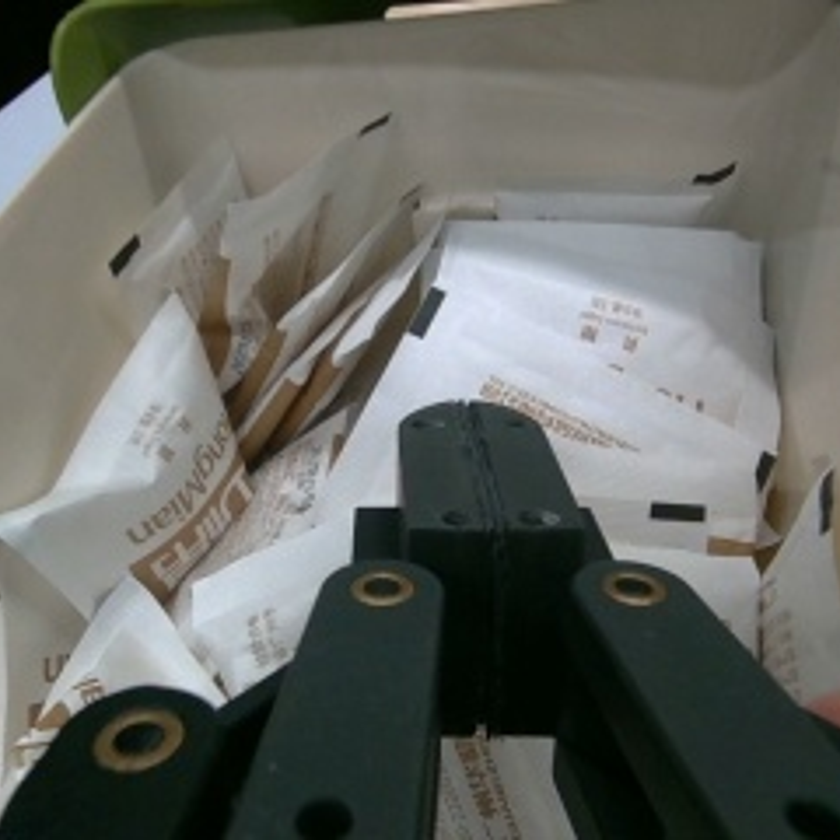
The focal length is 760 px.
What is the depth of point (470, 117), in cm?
15.3
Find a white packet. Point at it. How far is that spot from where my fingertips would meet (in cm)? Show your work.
Where the fingertips would meet: at (460, 478), depth ≈ 11.2 cm
White packet: at (148, 498), depth ≈ 13.4 cm
Forward = object depth − fingertip depth = 13.4 − 11.2 = 2.2 cm
Right of the fingertips ≈ -5.3 cm
Down from the fingertips ≈ 0.5 cm
Distance = √(forward² + right² + down²) = √(2.2² + (-5.3)² + 0.5²) = 5.8 cm
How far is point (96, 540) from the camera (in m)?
0.130
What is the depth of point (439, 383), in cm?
13.4
